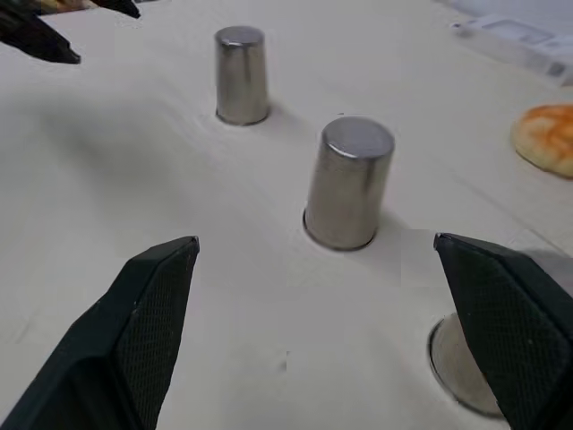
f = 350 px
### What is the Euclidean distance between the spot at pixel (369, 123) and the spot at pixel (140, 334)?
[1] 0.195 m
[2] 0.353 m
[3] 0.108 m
1

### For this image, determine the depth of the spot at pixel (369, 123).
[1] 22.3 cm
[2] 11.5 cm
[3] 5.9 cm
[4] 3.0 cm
1

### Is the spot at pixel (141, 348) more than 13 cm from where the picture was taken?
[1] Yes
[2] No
2

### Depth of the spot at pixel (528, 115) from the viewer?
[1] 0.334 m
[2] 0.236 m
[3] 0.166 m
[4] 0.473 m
1

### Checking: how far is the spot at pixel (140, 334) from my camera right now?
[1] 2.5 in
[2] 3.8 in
1

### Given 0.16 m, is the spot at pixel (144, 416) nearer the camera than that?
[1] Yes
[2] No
1

